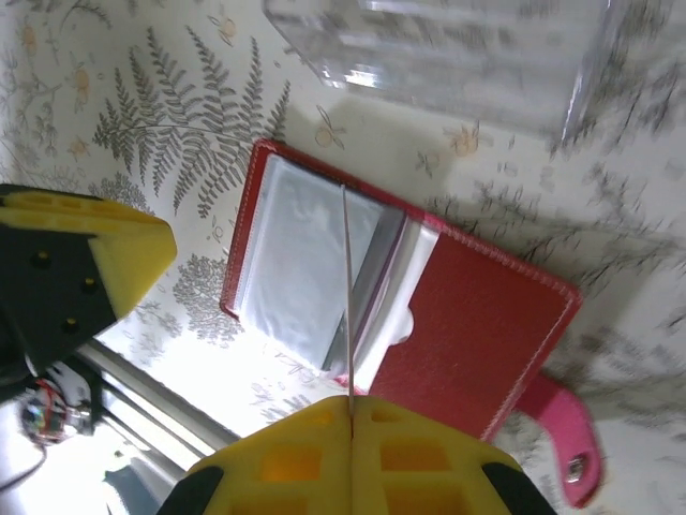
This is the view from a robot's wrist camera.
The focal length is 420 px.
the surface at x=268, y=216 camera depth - 20 cm
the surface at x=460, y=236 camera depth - 17 cm
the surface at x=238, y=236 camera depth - 22 cm
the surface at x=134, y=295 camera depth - 17 cm
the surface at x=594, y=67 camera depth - 14 cm
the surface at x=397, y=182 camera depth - 18 cm
